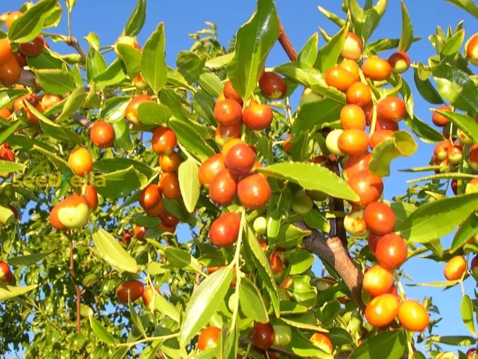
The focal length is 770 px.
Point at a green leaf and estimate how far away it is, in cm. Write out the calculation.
Position in the image: (312, 178)
Endpoints: (259, 169), (357, 195)
Size in the image = sqrt((357 - 259)**2 + (195 - 169)**2) = 101 px
Actual size ~ 6.0 cm
Distance from the camera = focal length * actual size / size in the image = 770 * 6.0 / 101 = 45.7 cm
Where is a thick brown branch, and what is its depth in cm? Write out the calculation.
Position in the image: (336, 260)
Endpoints: (302, 222), (364, 307)
Size in the image = sqrt((364 - 302)**2 + (307 - 222)**2) = 105 px
Actual size ~ 7.8 cm
Distance from the camera = focal length * actual size / size in the image = 770 * 7.8 / 105 = 57.2 cm
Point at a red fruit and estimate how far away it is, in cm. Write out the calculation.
Position in the image: (391, 251)
Endpoints: (389, 269), (393, 233)
Size in the image = sqrt((393 - 389)**2 + (269 - 233)**2) = 36 px
Actual size ~ 2.2 cm
Distance from the camera = focal length * actual size / size in the image = 770 * 2.2 / 36 = 47.1 cm
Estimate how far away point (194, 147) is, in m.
0.54
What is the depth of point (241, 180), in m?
0.49
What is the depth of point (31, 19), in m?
0.54
